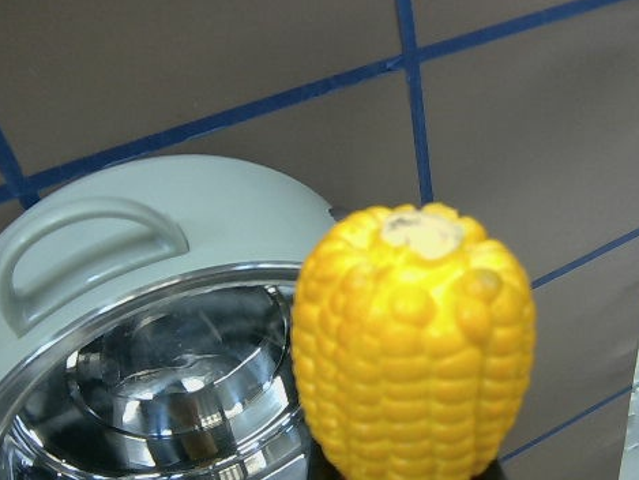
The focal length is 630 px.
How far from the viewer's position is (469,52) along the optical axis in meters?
0.41

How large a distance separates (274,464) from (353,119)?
8.94 inches

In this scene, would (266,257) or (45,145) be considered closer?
(266,257)

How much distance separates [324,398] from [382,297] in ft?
0.09

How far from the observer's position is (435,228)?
0.383 ft

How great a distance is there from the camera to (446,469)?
0.12 meters

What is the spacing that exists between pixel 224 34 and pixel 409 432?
279 mm

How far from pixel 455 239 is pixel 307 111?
0.921 ft

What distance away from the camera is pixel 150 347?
383 mm

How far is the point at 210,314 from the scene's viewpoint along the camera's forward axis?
387mm

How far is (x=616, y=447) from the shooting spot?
77.5 cm

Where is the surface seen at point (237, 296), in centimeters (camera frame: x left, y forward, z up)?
(5.0, 38.9, -3.5)

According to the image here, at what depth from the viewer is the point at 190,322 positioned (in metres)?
0.39

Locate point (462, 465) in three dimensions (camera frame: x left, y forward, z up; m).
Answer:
(-0.028, 0.120, -0.043)

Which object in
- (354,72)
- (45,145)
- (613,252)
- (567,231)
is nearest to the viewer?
(45,145)

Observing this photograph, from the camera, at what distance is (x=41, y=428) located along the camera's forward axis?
354 mm

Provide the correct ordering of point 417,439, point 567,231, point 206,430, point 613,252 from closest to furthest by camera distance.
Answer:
point 417,439 < point 206,430 < point 567,231 < point 613,252

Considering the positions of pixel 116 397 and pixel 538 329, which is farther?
pixel 538 329

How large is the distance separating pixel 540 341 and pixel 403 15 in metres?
0.36

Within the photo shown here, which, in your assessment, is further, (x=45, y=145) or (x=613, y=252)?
(x=613, y=252)

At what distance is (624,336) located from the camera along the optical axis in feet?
2.13

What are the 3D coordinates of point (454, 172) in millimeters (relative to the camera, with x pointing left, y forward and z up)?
(-97, 451, 49)

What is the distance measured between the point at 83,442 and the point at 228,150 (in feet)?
0.62
